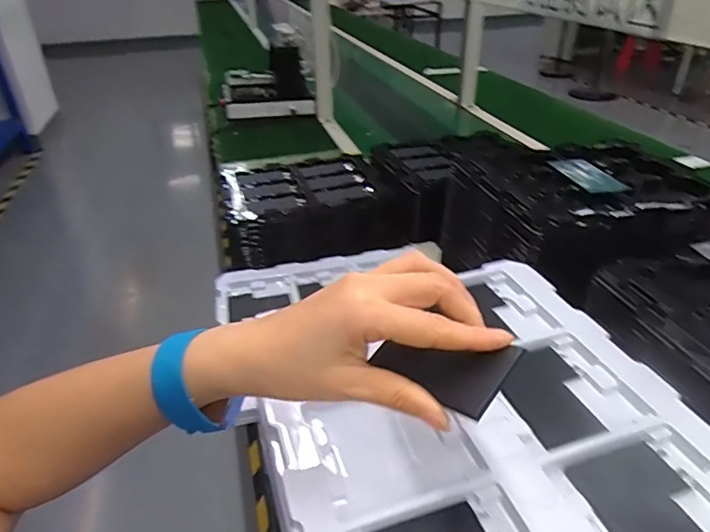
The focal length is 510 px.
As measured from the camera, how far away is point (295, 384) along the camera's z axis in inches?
10.61

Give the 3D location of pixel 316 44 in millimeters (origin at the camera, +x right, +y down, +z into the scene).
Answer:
(-105, -606, 1394)

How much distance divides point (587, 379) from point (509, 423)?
87 millimetres

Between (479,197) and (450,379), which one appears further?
(479,197)

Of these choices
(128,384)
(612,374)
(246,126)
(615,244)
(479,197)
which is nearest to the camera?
(128,384)

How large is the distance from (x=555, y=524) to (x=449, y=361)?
0.353 feet

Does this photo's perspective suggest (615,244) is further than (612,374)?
Yes

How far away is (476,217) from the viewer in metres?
0.648

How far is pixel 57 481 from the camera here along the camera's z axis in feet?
1.072

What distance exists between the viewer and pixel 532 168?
680mm

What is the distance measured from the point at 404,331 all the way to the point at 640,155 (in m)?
0.578

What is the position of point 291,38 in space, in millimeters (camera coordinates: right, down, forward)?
(-173, -622, 1394)

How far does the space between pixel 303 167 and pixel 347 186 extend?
0.119 meters

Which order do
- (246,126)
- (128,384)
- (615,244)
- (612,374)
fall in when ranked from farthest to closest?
(246,126) > (615,244) > (612,374) > (128,384)

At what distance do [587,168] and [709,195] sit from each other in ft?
0.445

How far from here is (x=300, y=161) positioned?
3.307 feet

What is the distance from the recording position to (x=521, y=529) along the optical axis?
0.288 m

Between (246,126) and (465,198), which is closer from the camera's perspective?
(465,198)

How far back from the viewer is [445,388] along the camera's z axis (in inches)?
11.01

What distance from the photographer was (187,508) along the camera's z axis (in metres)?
0.666

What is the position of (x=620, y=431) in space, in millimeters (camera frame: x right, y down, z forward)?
(175, 109, 336)

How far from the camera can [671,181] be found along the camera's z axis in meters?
0.626

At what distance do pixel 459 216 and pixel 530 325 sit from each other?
281 mm
